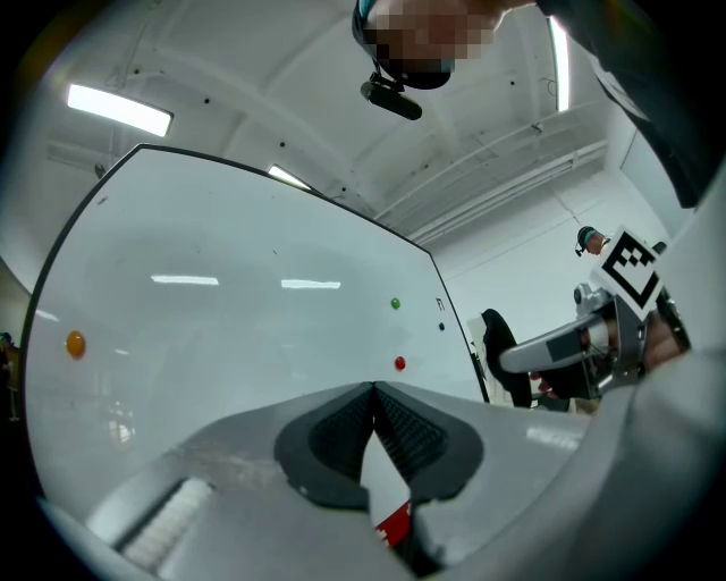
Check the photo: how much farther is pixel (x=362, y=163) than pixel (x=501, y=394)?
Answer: 193 centimetres
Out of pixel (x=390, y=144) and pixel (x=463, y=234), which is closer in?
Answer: pixel (x=390, y=144)
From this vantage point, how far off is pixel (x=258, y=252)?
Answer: 27 centimetres
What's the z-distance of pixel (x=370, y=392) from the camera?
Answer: 10 centimetres
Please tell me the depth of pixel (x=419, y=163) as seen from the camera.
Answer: 219 centimetres
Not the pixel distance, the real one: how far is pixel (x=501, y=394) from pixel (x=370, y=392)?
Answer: 14 centimetres
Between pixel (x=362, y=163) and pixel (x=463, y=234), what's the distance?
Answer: 183 centimetres
